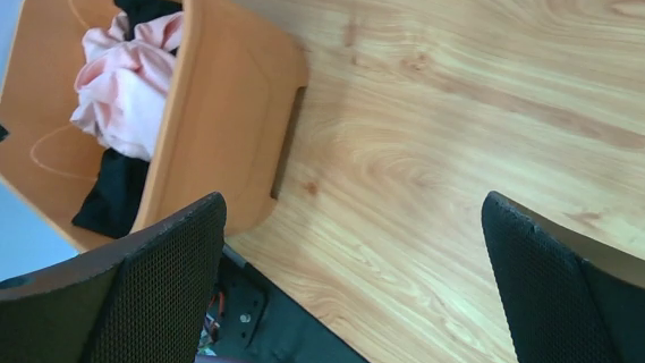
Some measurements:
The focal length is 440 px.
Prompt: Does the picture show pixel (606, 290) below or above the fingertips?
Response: below

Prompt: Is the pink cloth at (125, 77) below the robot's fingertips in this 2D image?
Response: no

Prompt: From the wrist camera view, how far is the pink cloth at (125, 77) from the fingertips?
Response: 40.2 centimeters

